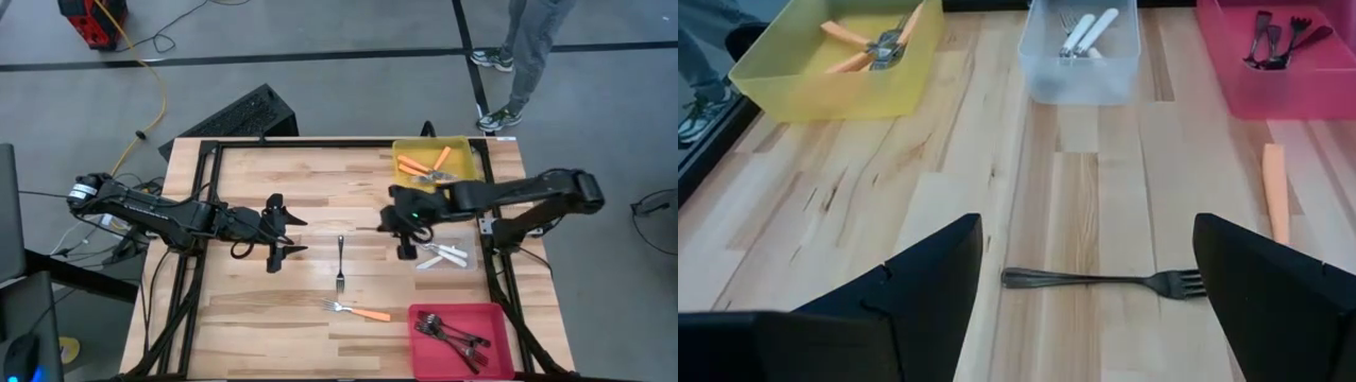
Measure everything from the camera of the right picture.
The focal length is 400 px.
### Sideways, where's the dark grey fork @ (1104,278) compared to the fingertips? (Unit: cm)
3.0 to the right

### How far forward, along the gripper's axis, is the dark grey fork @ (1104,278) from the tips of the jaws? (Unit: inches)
6.6

